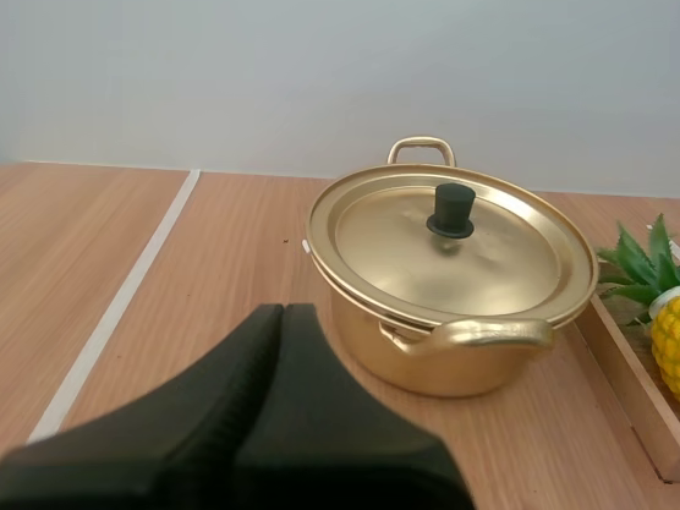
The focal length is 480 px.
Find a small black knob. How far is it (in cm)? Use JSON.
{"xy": [448, 221], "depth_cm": 27.8}
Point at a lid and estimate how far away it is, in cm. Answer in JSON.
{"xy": [434, 243], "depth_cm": 27.5}
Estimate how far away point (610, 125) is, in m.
0.459
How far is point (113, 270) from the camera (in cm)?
35.2
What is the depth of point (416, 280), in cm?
25.2
